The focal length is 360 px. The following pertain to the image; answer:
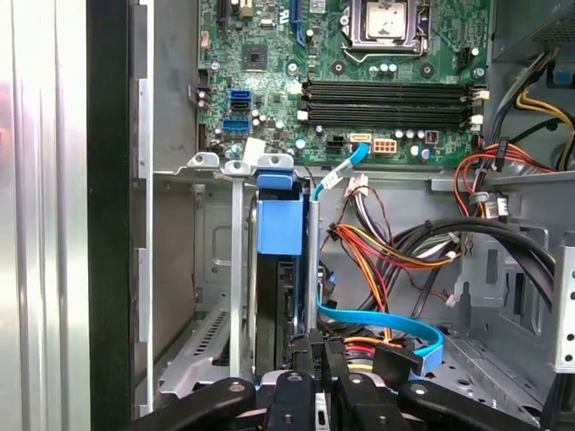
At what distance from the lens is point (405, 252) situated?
0.897 feet

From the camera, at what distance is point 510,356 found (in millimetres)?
261

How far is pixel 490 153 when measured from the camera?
10.89 inches

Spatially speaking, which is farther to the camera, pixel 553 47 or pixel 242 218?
pixel 553 47

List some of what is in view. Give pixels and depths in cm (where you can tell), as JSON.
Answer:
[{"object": "disk", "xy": [279, 270], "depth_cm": 17.9}, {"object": "circuit board", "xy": [359, 73], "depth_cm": 30.6}, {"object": "blue cable", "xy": [386, 318]}]

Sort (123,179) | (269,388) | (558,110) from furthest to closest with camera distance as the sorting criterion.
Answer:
(558,110) → (123,179) → (269,388)

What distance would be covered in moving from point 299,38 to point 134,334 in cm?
25.4

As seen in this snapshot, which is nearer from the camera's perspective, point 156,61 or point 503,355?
point 156,61

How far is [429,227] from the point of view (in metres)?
0.269

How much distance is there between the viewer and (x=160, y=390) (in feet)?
0.595

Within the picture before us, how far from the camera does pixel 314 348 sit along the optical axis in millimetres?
152

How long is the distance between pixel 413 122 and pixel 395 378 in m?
0.237

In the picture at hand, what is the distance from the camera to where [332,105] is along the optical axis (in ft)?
0.996

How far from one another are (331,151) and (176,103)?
13.2 centimetres

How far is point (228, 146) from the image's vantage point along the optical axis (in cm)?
31.3

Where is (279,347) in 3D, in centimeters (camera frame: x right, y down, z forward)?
(-0.4, 6.5, 18.1)

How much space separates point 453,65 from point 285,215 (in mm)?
234

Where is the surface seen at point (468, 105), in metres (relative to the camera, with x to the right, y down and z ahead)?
(0.152, -0.096, 0.296)
